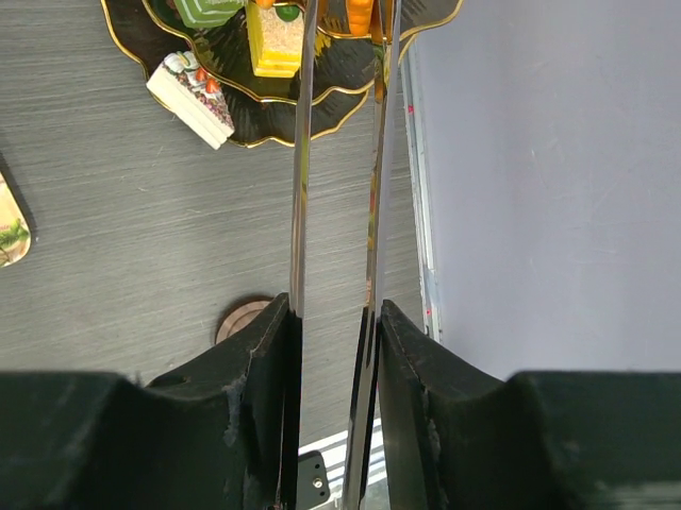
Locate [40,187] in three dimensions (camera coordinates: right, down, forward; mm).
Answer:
(-255, -57, 348)

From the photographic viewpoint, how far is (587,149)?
0.327 m

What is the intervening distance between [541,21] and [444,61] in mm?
130

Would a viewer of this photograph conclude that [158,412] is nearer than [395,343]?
Yes

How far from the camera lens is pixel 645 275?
307 mm

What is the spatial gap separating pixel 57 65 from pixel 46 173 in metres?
0.089

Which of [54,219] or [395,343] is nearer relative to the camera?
[395,343]

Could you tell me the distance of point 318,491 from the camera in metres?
0.499

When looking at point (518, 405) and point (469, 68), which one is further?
point (469, 68)

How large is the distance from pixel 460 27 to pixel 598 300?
29.7 centimetres

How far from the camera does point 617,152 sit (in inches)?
12.04

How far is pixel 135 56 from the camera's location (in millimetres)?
324

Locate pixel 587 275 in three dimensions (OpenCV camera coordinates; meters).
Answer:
(0.209, 0.018, 0.352)

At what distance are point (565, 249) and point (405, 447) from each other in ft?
1.146

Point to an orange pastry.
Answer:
(360, 13)

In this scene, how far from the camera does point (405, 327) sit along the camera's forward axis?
4.28 inches

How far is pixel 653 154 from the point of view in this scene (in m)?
0.283

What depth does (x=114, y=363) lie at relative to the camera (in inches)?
15.53
